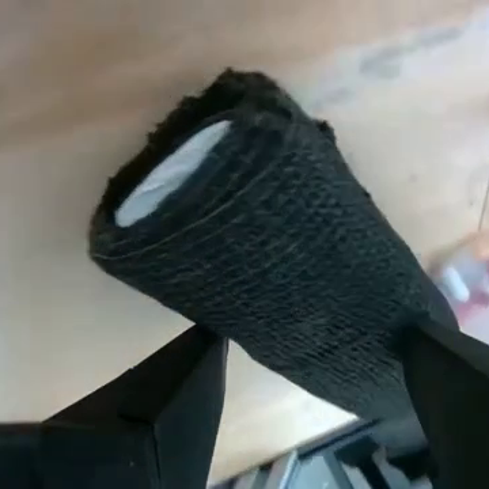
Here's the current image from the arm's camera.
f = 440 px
Could you tell me the side and height adjustment to line the gripper up with the black roll at (269, 258)? [inches] Return JSON. Use signs: + is right and down.
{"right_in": -0.4, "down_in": -1.0}

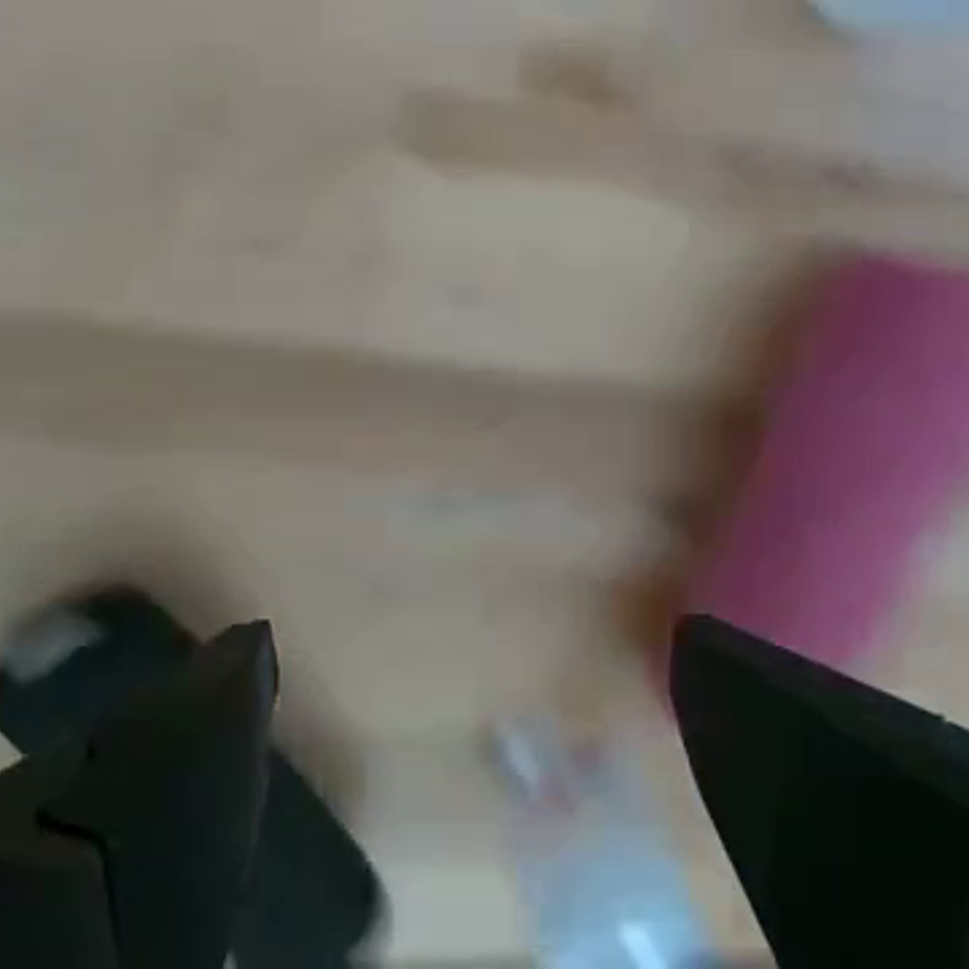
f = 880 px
Could you tell me the side and height adjustment to line the gripper up with the white bottle at (593, 841)? [inches] Return JSON. Use signs: + is right and down.
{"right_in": 1.9, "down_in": 5.1}

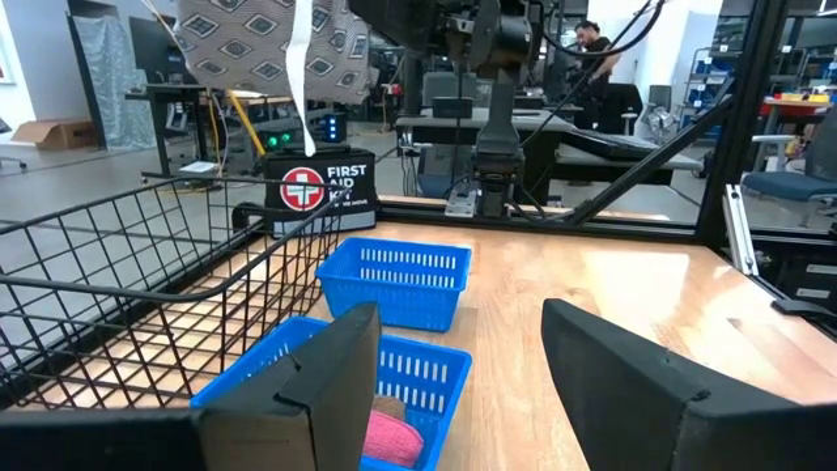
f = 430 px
Could you tell me the side and height adjustment to line the gripper up with the blue basket at (394, 373)? [inches] Return JSON. Use signs: + is right and down.
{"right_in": -1.2, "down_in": 5.8}

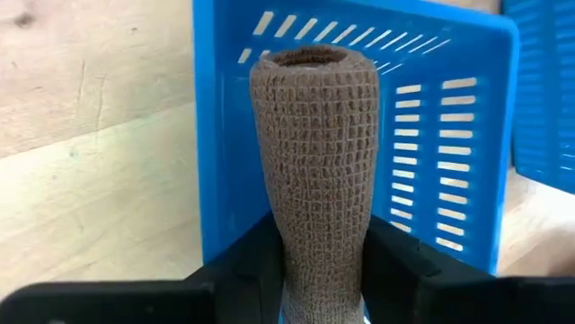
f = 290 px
Could you tell me the side and height adjustment to line the gripper up with the brown roll at (316, 162)? [inches] Return JSON. Count right and down as positive.
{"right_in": -0.1, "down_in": -1.3}

